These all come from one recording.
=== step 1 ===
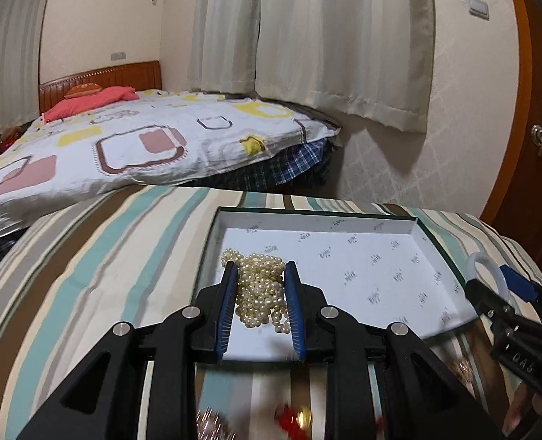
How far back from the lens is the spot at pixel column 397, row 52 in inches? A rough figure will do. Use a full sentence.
The distance between the lens and the spot at pixel column 397, row 52 is 21 inches.
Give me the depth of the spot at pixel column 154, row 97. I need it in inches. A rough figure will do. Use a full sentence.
Looking through the camera, the spot at pixel column 154, row 97 is about 59 inches away.
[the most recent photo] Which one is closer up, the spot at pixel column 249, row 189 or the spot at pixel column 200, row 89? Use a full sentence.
From the camera's viewpoint, the closer of the spot at pixel column 249, row 189 and the spot at pixel column 200, row 89 is the spot at pixel column 249, row 189.
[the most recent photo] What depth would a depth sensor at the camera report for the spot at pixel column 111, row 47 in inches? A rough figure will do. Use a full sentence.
The spot at pixel column 111, row 47 lies at roughly 57 inches from the camera.
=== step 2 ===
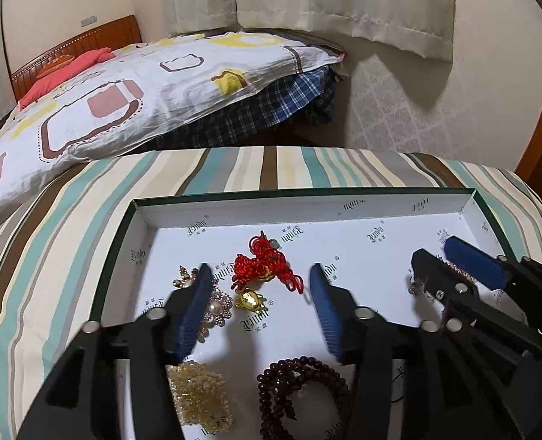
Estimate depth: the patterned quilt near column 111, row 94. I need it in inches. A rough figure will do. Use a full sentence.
The image puts the patterned quilt near column 111, row 94 at a depth of 15 inches.
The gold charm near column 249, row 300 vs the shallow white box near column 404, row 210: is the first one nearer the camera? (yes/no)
yes
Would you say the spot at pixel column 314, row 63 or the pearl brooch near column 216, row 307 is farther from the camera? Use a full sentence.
Of the pair the spot at pixel column 314, row 63 and the pearl brooch near column 216, row 307, the one farther out is the spot at pixel column 314, row 63.
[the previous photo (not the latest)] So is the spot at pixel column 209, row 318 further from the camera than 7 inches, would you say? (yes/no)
no
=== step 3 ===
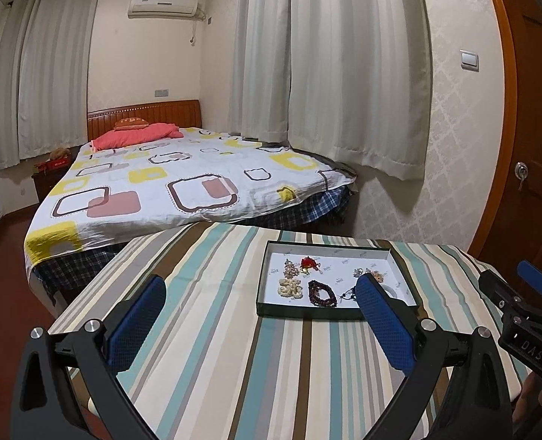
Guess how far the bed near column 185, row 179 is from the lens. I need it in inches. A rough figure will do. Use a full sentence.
The bed near column 185, row 179 sits 35 inches from the camera.
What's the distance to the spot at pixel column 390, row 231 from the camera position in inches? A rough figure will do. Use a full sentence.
Looking through the camera, the spot at pixel column 390, row 231 is about 44 inches away.
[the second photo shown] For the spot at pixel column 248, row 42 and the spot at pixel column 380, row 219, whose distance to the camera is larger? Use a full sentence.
Of the spot at pixel column 248, row 42 and the spot at pixel column 380, row 219, the one farther from the camera is the spot at pixel column 248, row 42.
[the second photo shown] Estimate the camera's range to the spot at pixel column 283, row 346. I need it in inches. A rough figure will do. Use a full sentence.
From the lens, the spot at pixel column 283, row 346 is about 5 inches away.
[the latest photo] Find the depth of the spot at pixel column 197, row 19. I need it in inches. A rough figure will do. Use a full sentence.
Relative to the camera, the spot at pixel column 197, row 19 sits at a depth of 77 inches.
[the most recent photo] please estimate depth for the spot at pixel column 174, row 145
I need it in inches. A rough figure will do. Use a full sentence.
The camera sees the spot at pixel column 174, row 145 at a depth of 64 inches.
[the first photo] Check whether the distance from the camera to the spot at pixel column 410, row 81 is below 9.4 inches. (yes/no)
no
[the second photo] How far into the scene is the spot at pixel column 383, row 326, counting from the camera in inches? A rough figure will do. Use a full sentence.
As far as I can tell, the spot at pixel column 383, row 326 is 3 inches from the camera.
